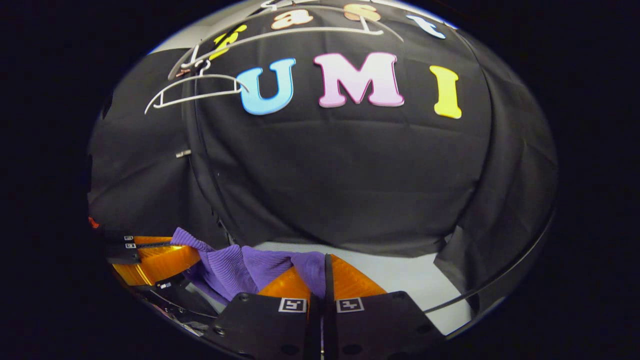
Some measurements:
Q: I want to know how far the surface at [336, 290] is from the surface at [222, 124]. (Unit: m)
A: ~0.892 metres.
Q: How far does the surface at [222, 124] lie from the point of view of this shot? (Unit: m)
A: ~0.666 metres.
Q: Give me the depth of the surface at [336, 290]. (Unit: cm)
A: ~8.0 centimetres.
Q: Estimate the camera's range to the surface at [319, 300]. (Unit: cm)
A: ~7.2 centimetres.
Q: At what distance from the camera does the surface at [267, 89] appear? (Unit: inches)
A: ~22.6 inches.
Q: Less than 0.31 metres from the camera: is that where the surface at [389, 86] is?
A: No.
